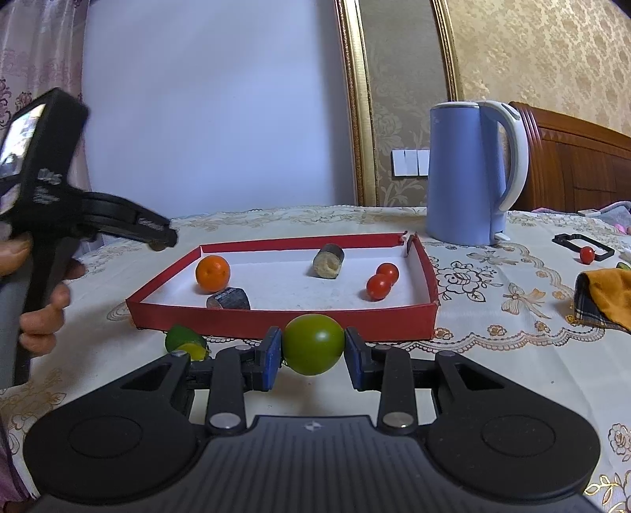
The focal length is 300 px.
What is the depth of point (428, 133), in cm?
89.8
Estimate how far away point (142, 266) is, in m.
0.497
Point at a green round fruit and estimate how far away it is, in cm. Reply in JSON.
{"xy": [314, 344], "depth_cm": 13.1}
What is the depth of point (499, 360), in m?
0.192
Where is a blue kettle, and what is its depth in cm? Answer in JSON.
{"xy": [469, 174], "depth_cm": 39.8}
